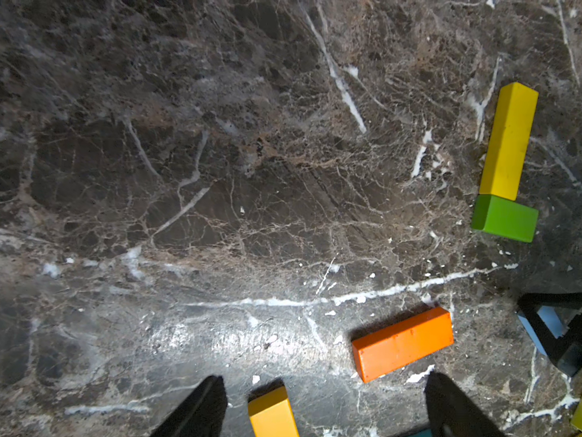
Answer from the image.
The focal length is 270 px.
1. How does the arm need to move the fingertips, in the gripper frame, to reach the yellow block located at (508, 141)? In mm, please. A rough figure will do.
right 161, then up 50, then forward 177
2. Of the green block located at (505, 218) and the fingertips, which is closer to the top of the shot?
the green block located at (505, 218)
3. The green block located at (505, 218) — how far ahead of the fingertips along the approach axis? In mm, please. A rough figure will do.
155
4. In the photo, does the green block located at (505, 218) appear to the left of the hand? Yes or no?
no
